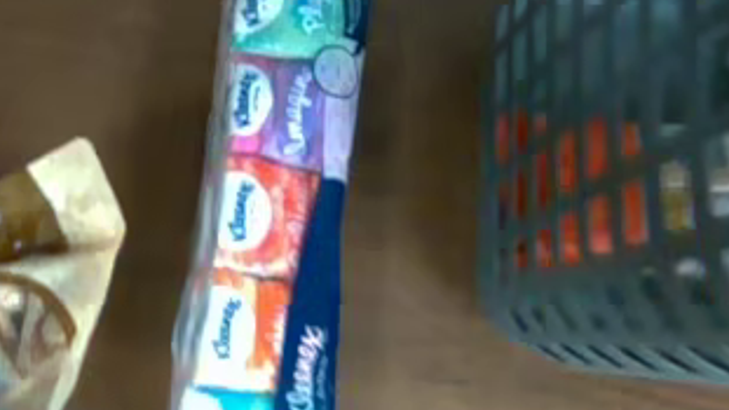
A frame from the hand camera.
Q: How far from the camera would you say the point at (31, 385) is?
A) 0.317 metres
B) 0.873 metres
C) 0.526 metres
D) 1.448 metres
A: A) 0.317 metres
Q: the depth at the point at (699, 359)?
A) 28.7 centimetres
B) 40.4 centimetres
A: A) 28.7 centimetres
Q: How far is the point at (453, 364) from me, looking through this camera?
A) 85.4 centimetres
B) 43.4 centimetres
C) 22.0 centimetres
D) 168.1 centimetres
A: B) 43.4 centimetres
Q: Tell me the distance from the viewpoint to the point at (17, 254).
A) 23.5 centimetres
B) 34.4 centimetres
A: B) 34.4 centimetres
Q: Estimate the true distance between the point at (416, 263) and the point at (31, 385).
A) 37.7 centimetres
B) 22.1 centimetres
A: B) 22.1 centimetres
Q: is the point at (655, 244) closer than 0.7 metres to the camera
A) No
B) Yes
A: B) Yes
